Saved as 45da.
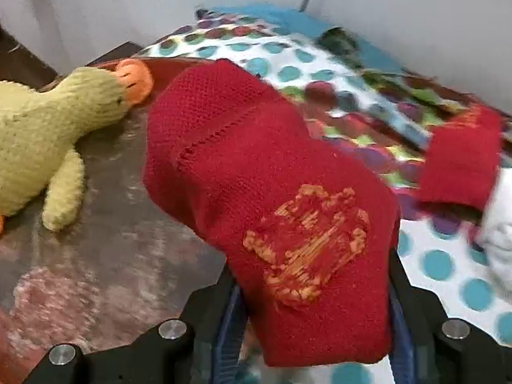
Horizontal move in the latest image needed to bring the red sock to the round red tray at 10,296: left.
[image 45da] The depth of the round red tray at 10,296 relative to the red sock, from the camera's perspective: farther.
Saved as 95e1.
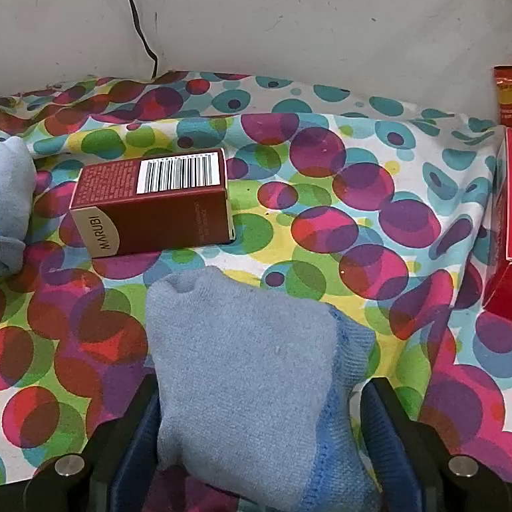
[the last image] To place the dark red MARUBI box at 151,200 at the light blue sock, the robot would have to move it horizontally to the right in the image.
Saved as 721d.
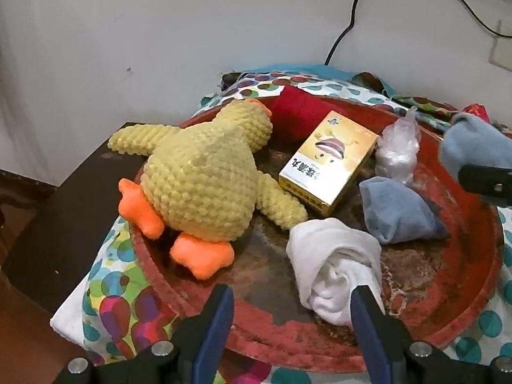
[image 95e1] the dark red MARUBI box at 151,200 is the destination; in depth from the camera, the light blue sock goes farther
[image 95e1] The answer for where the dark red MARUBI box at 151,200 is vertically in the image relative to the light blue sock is up.
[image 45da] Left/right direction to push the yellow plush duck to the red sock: right.
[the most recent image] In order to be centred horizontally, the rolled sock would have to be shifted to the left.
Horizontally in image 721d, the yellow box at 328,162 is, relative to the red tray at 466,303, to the left.
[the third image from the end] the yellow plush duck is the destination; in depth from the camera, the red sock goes farther
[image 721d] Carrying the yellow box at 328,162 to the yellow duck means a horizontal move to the left in the frame.
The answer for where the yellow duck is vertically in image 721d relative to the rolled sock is up.
